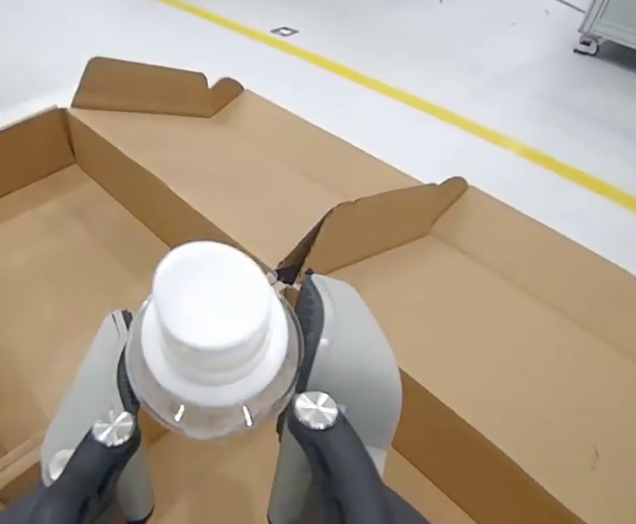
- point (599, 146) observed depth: 2.03 meters
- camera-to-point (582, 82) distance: 2.52 meters
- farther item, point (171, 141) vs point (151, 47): point (151, 47)
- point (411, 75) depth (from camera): 2.31 meters
